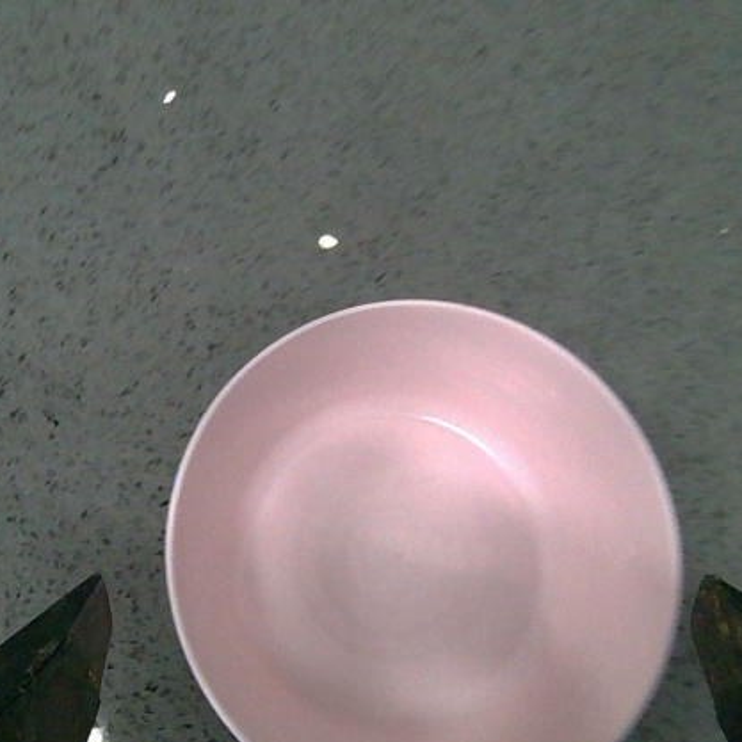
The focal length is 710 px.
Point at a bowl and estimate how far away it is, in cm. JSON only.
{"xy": [426, 550], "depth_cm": 20.4}
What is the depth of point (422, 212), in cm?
23.4
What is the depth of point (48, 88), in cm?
23.1
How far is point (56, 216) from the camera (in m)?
0.22
